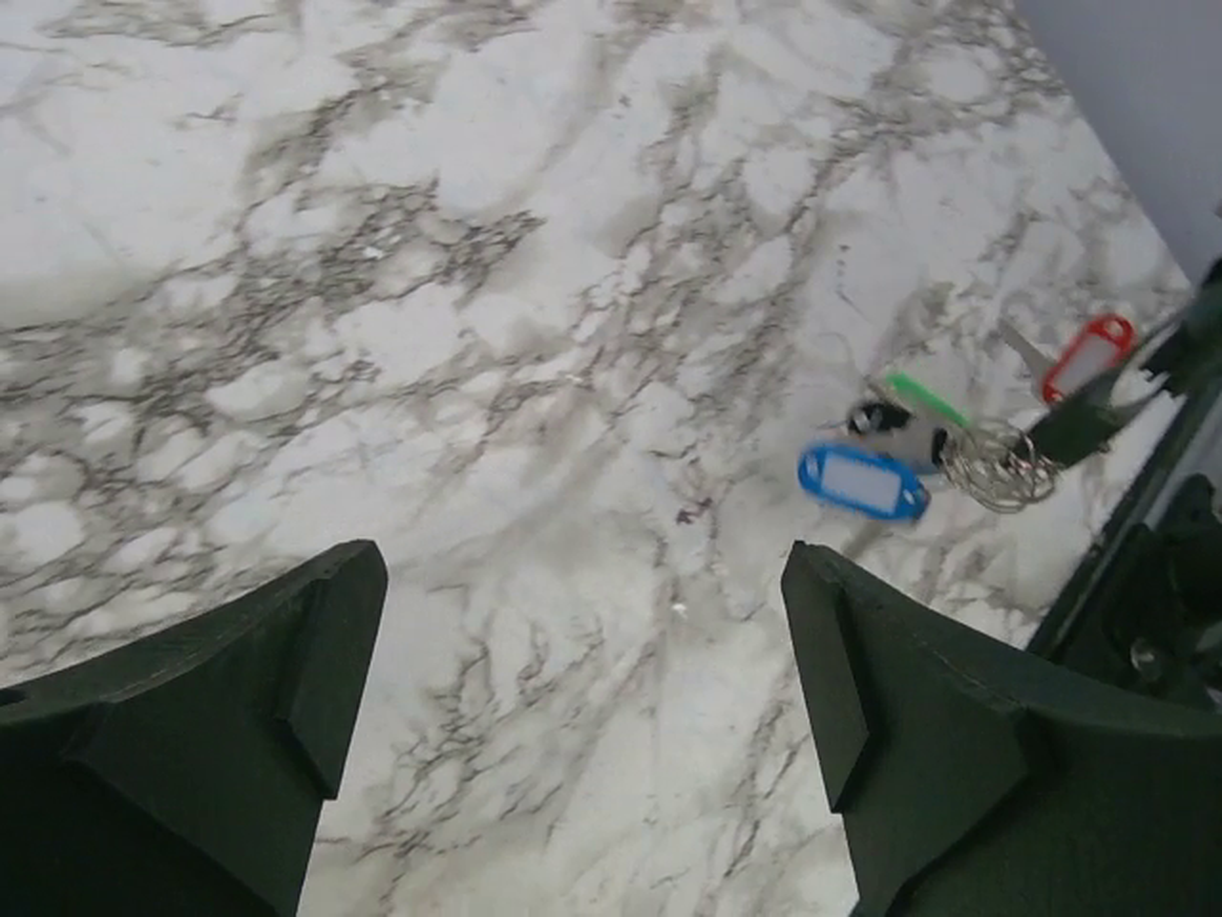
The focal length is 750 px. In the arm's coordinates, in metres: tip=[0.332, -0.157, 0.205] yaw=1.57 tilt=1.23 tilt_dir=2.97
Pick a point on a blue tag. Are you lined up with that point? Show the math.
Blue tag: pixel (862, 480)
Spot straight below the gripper: (411, 640)
Offset right in the picture ≈ 0.236 m
Offset up in the picture ≈ 0.093 m
Picture right, in the arm's axes = (cos(yaw), sin(yaw)) = (cos(1.57), sin(1.57)) = (0.001, 1.000)
Picture up, in the arm's axes = (-sin(yaw), cos(yaw)) = (-1.000, 0.001)
Move = offset right × picture right + offset up × picture up = 0.236 × (0.001, 1.000) + 0.093 × (-1.000, 0.001) = (-0.093, 0.236) m
New position = tip + move = (0.332, -0.157) + (-0.093, 0.236) = (0.239, 0.079) m
Length of the move = √((-0.093)² + 0.236²) = 0.254 m
Lined up (within 0.02 m)? 0.254 ≥ 0.02, so no
